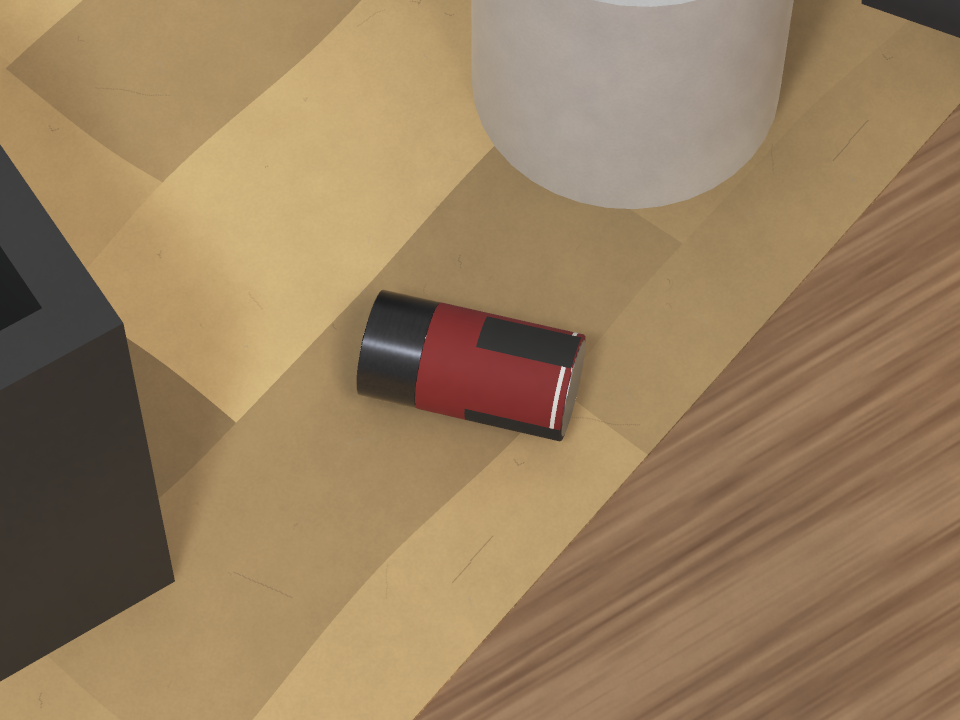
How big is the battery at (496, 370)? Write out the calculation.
Physical span ≈ 5.2 cm
Edges: (362, 340), (577, 389)
Apparent span = sqrt((577 - 362)^2 + (389 - 340)^2) = 221 px
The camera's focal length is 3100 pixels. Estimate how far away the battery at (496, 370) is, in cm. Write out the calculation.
Distance from the camera = focal length * physical span / apparent span = 3100 * 5.2 / 221 = 72.9 cm
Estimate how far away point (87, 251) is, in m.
0.767
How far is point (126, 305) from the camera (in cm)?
76.0
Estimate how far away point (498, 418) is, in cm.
72.8
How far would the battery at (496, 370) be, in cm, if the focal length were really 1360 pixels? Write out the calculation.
Distance from the camera = focal length * physical span / apparent span = 1360 * 5.2 / 221 = 32.0 cm
